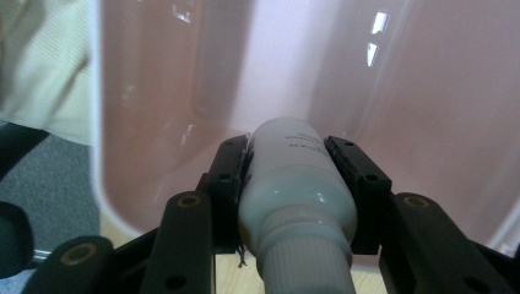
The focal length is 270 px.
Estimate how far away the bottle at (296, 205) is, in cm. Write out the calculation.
Real size ≈ 3.2 cm
Edge pixels: (239, 205), (355, 205)
Apparent size = 355 - 239 = 116 px
Distance = focal length * real size / apparent size = 270 * 3.2 / 116 = 7.4 cm
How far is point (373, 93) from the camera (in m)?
0.20
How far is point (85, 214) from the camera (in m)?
0.97
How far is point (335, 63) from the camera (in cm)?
19.6
